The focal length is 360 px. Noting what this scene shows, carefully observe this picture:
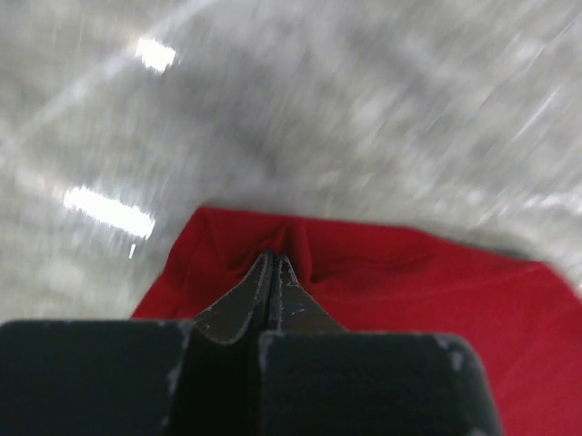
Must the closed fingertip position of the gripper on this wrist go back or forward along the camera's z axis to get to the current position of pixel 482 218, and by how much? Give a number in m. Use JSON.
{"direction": "forward", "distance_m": 0.029}

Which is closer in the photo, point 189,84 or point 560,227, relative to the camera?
point 189,84

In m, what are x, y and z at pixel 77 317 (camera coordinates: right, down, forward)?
(-0.091, 0.042, 0.151)

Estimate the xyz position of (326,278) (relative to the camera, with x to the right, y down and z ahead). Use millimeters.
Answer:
(17, 27, 166)

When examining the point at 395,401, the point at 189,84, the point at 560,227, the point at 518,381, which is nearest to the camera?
the point at 395,401

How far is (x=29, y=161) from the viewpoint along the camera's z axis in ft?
0.416

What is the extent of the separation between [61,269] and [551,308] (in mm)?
258

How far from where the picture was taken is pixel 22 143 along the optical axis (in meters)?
0.124

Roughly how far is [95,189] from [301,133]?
0.083 metres

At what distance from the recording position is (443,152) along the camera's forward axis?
0.161 metres

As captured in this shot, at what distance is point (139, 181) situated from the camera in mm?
137

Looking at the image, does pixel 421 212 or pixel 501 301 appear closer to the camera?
pixel 421 212

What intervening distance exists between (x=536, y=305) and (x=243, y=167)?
18.8 centimetres

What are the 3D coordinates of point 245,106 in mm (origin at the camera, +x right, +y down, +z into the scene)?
(-17, -44, 136)

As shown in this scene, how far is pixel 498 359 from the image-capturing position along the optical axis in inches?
8.60

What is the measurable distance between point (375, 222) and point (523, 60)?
0.314 ft

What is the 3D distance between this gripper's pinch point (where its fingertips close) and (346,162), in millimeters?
52

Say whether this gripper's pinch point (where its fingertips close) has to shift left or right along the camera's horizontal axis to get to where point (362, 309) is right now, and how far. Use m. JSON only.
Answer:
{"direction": "right", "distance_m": 0.043}

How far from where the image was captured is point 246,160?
0.143 meters

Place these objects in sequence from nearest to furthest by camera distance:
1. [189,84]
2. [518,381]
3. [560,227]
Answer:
1. [189,84]
2. [560,227]
3. [518,381]

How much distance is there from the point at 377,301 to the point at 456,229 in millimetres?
53

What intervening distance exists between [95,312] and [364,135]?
5.40 inches

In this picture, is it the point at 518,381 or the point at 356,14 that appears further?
the point at 518,381

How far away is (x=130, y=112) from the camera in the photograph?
5.06 inches

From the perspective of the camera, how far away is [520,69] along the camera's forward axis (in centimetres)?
15.6

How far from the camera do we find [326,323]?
0.263 feet

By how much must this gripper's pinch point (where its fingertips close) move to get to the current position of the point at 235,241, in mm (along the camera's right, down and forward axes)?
(-17, -9, 1)
